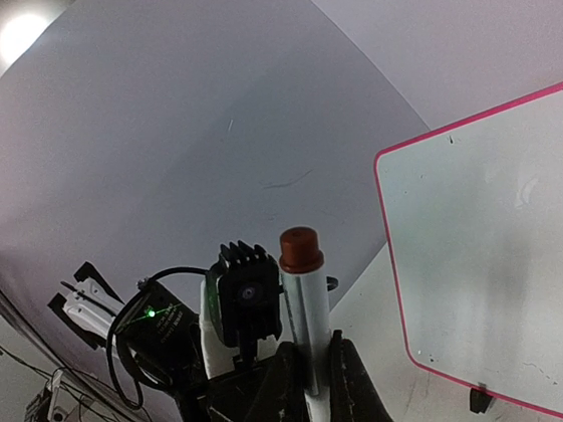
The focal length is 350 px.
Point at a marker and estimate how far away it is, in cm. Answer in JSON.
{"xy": [302, 258], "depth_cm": 8.1}
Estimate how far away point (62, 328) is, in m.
0.597
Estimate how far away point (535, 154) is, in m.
0.244
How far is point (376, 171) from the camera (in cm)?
43.2
